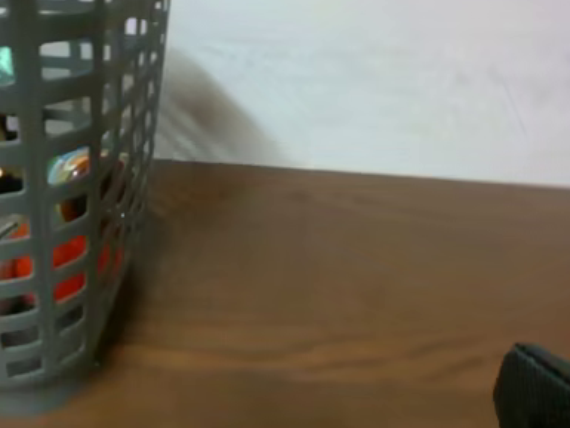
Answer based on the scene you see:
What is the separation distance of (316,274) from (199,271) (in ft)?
0.35

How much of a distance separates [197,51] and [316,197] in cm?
22.3

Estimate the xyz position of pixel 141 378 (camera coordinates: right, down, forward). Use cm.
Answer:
(-9.6, 11.0, 31.0)

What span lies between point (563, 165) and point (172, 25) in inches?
20.80

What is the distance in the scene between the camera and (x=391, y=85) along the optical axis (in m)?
0.60

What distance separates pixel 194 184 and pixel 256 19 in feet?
0.66

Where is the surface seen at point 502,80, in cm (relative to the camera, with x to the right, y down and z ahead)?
(25.4, -15.8, 61.1)

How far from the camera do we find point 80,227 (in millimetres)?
213

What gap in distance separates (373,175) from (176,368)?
1.362 feet

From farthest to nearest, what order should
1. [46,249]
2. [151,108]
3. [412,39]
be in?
[412,39]
[151,108]
[46,249]

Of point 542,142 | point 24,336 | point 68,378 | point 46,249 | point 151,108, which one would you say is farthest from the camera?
point 542,142

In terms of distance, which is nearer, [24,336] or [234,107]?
[24,336]

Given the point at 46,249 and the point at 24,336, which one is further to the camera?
the point at 24,336

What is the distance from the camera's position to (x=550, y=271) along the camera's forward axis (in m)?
0.50

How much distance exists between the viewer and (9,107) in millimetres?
157

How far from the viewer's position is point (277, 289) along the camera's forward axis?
1.366 feet

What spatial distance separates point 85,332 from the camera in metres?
0.26

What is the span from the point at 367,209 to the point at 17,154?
444 mm

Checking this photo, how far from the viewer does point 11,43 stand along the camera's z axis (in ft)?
0.48

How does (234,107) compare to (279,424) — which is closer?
(279,424)

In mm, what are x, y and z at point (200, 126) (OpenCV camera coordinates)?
(-109, -112, 609)

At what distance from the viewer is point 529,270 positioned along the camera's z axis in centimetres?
49.8

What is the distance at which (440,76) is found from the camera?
0.60m
